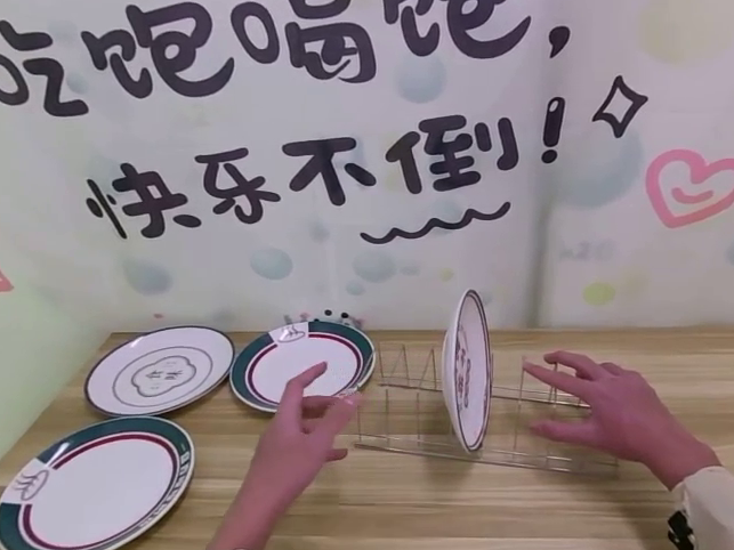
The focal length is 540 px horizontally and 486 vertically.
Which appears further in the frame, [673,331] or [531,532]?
[673,331]

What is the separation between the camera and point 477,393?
658 millimetres

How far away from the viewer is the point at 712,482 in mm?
430

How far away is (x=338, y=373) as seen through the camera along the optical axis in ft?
2.47

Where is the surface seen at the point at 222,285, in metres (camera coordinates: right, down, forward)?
(-0.211, 0.018, 0.825)

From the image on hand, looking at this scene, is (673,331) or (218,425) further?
(673,331)

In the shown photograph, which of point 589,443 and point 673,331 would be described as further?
point 673,331

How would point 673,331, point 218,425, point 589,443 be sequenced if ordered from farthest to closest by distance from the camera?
point 673,331, point 218,425, point 589,443

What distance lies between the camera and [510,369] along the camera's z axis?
2.424ft

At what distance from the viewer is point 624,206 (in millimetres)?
702

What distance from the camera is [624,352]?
74.5 cm

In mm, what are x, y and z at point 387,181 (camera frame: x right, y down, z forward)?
(26, -129, 682)

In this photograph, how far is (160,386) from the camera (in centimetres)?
78.3

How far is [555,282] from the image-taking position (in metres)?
0.79

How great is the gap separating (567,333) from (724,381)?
0.747ft

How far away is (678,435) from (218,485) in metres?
0.50

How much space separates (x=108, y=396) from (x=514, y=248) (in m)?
0.59

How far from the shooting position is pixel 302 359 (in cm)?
79.4

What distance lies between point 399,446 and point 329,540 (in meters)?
0.14

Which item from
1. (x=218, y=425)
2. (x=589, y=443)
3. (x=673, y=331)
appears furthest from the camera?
(x=673, y=331)

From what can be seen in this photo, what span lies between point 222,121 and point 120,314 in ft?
1.30

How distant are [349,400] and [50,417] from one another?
1.517 feet

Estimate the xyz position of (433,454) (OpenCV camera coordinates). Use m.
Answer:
(0.079, 0.232, 0.632)
